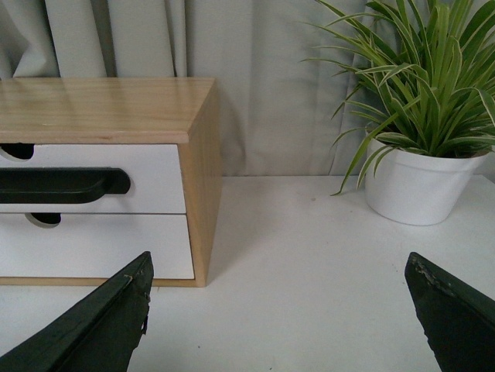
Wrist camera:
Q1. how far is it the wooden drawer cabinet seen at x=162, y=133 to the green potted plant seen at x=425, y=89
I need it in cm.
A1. 34.8

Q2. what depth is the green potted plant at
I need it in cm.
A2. 40.7

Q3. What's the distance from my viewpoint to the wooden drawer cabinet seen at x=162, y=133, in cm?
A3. 28.3

